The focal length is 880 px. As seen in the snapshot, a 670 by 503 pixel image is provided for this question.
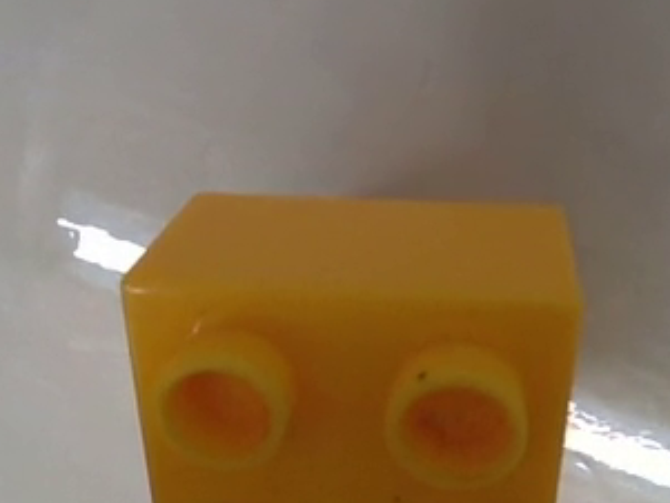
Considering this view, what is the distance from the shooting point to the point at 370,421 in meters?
0.069

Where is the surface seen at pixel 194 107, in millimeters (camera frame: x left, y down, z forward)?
(19, -19, 121)

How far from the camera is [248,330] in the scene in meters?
0.068

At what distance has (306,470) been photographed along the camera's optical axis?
7.1 cm

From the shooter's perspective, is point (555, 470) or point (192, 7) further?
point (192, 7)

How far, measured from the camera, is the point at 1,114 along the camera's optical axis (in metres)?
0.126

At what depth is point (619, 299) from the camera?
11.8 centimetres

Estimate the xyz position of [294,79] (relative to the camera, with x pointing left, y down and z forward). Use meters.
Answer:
(0.005, -0.022, 0.117)

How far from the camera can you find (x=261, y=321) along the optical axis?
0.068 m

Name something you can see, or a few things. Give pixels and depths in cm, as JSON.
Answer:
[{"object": "orange brick", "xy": [355, 490], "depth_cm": 7.1}]

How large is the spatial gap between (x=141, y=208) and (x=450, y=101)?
46 millimetres

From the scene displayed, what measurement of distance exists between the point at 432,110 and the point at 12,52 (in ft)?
0.189

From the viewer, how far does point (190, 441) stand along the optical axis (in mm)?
69

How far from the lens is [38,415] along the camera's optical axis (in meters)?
0.140

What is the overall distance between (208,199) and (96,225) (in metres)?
0.047

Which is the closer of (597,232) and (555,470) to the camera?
(555,470)

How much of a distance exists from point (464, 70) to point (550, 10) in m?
0.012
